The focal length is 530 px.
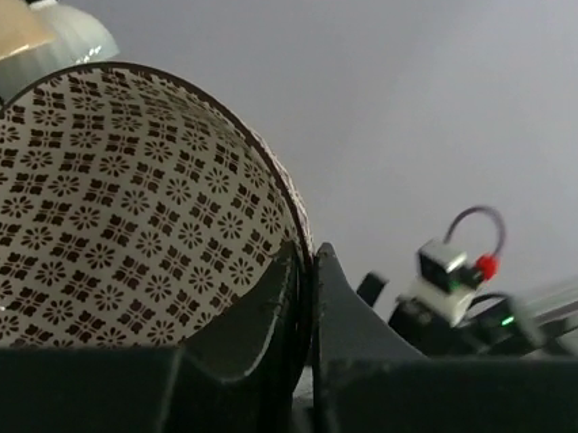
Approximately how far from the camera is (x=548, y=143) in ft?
2.648

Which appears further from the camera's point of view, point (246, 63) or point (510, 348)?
point (246, 63)

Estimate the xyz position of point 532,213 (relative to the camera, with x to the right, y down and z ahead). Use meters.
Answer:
(0.417, -0.004, 0.875)

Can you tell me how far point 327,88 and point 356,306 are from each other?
685 mm

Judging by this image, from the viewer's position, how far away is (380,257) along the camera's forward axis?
35.48 inches

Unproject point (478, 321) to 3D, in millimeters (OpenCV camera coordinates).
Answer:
(189, 104, 518)

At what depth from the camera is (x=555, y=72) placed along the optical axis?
2.456 feet

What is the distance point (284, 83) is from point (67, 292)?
1.961ft

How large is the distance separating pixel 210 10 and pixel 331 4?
0.159 metres

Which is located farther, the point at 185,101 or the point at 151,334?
the point at 151,334

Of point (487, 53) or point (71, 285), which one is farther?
point (487, 53)

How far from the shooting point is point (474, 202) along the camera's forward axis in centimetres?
85.6

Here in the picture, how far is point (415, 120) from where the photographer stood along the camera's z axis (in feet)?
2.550

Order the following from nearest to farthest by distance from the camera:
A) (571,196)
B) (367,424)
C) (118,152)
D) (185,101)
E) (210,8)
(367,424)
(185,101)
(118,152)
(210,8)
(571,196)

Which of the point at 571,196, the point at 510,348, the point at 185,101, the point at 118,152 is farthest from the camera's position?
the point at 571,196

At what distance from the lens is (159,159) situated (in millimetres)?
176

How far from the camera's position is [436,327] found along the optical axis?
487mm

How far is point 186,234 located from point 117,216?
0.081 feet

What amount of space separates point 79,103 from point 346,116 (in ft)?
2.090

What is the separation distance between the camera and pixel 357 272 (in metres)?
0.915

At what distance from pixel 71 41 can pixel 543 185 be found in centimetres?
72.7

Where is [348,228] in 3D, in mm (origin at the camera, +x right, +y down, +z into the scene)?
(98, 20, 868)

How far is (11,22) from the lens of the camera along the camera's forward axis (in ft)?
1.196
